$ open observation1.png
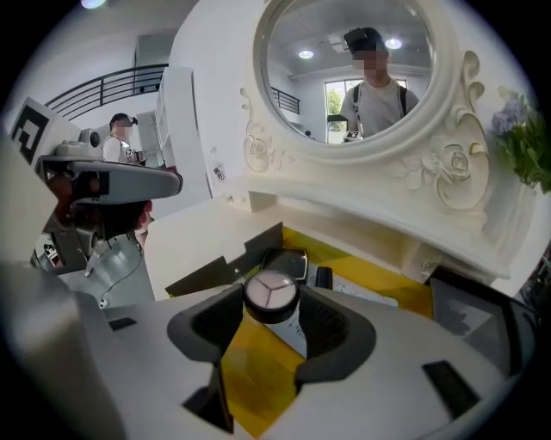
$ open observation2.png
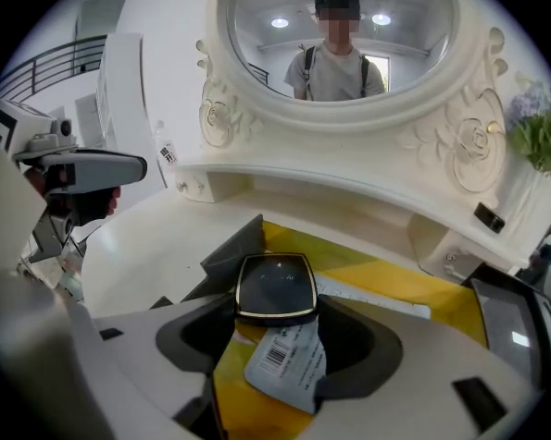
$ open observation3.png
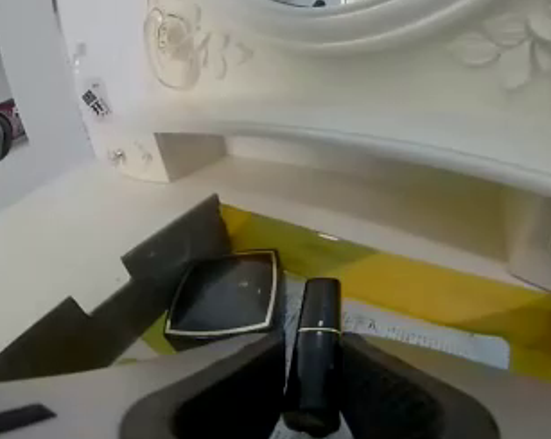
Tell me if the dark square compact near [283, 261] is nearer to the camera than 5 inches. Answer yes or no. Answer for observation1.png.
No
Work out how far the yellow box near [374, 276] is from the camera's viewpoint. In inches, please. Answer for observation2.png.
That's 4.2 inches.
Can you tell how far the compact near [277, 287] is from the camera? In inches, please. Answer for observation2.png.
Depth: 4.0 inches.
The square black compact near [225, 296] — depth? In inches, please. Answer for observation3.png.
6.1 inches, roughly.
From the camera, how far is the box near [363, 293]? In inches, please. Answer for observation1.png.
Around 5.3 inches.
